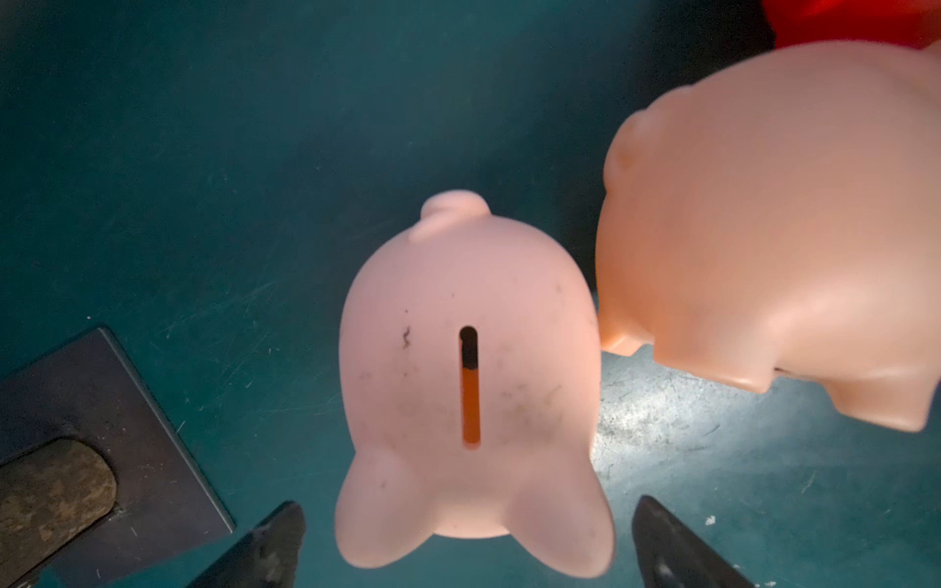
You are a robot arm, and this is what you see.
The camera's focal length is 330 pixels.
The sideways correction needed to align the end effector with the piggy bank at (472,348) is 0.002 m right.
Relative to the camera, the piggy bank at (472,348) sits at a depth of 0.102 m.
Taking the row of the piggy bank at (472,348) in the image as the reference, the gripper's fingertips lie below it.
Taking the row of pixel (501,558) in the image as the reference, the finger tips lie above it.
